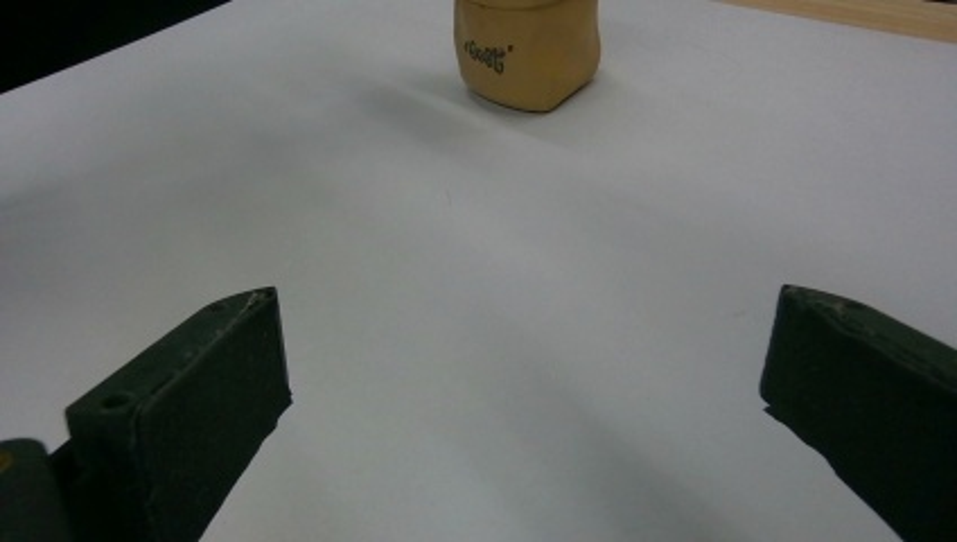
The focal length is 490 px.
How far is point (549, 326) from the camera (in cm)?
18.3
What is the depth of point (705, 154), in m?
0.23
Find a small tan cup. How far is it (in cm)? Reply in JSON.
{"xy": [527, 39], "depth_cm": 24.7}
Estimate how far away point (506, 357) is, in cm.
17.8
